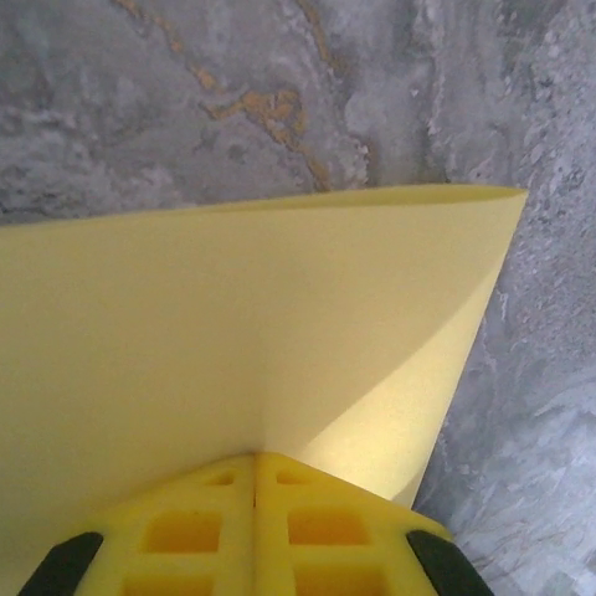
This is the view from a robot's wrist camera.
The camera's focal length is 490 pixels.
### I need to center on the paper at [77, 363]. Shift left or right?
left

